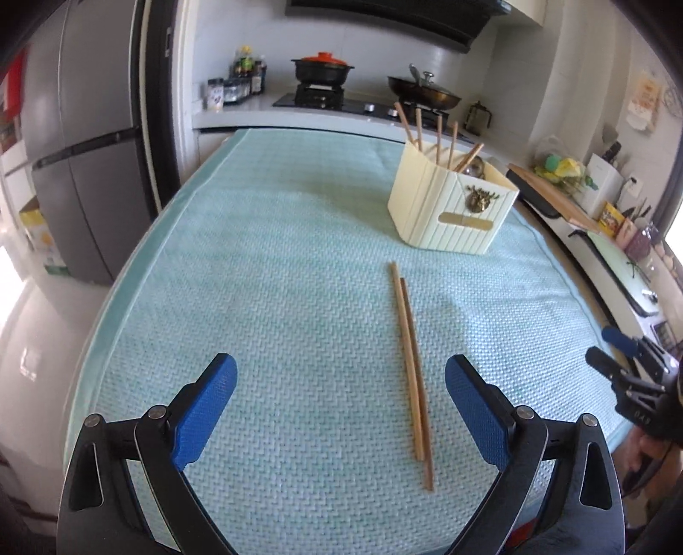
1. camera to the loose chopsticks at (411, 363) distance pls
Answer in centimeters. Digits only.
23
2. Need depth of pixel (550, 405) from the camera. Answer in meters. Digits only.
0.21
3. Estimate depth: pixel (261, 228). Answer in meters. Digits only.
0.34
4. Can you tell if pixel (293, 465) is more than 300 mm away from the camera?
no
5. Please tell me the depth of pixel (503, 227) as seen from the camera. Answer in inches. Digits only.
18
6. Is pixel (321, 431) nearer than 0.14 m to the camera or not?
no
